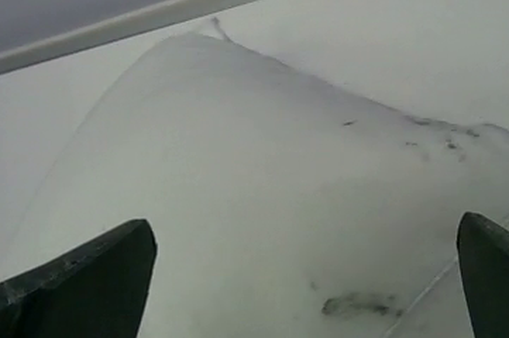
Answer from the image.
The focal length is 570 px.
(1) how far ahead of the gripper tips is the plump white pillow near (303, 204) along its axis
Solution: Approx. 10.9 cm.
